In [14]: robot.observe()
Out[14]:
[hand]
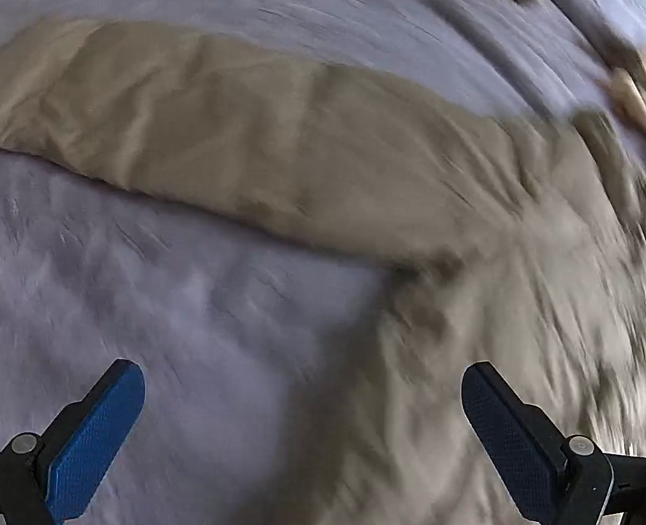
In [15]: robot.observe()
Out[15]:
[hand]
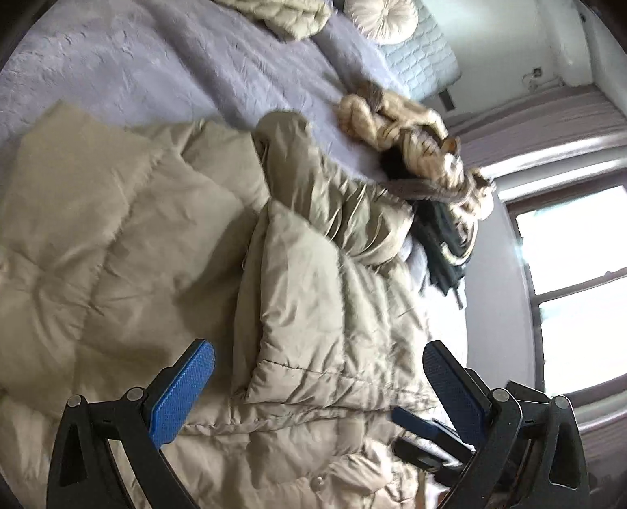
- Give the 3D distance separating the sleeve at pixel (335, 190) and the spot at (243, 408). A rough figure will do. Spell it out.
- twenty-one centimetres
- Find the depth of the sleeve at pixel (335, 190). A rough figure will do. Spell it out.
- twenty-five centimetres
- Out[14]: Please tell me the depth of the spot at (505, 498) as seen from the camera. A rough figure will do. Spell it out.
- seventeen centimetres
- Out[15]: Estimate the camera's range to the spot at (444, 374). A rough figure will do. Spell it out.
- eight centimetres
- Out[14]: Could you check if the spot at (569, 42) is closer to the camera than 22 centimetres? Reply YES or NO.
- NO
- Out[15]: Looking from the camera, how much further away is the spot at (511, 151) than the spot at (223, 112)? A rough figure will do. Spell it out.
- eighty-seven centimetres
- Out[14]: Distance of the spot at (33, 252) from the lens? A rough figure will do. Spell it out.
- eighteen centimetres
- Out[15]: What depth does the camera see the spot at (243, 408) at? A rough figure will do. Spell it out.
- thirteen centimetres
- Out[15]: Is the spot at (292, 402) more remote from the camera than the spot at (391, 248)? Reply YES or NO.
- NO
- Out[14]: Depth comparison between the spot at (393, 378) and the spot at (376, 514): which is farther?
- the spot at (393, 378)
